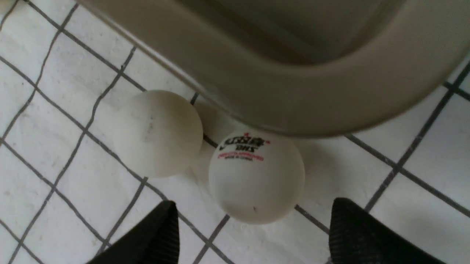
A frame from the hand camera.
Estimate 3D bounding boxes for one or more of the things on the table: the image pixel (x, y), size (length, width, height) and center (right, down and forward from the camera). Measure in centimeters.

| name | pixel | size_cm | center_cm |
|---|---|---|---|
| white ping pong ball | [157, 133] | [3.7, 3.5, 3.6] | [-3.1, 0.2, 15.7] |

